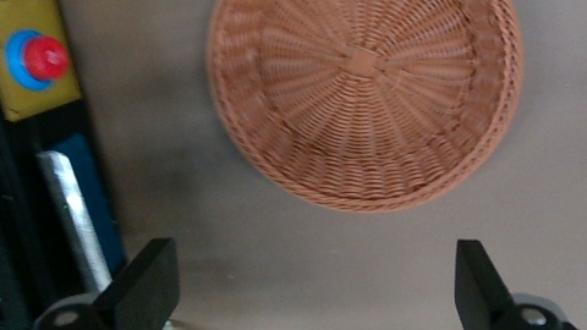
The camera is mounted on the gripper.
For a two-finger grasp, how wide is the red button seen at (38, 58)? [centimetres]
about 4.3 cm

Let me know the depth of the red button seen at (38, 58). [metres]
about 0.446 m

